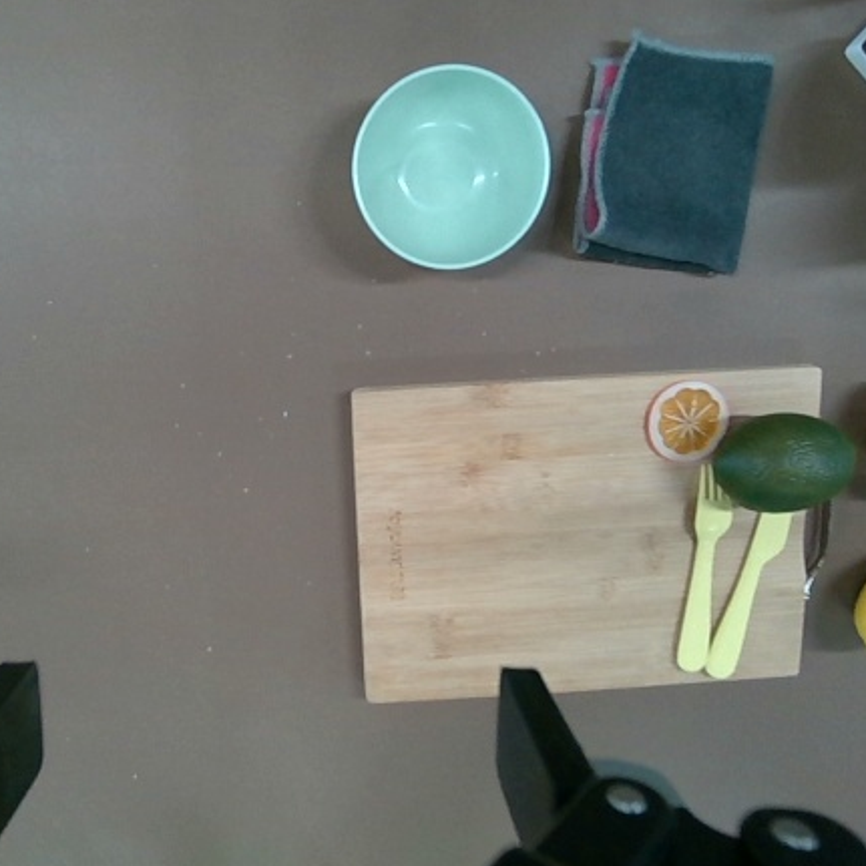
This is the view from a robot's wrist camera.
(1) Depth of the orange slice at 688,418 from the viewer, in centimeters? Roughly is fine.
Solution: 54 centimeters
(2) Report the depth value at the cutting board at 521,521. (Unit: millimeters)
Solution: 555 millimeters
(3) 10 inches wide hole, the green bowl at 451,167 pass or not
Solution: yep
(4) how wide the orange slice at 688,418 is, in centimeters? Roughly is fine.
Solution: 6 centimeters
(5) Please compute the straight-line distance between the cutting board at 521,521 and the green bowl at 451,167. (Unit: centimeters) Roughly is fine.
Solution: 25 centimeters
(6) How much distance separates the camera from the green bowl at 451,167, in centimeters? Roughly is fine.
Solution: 51 centimeters
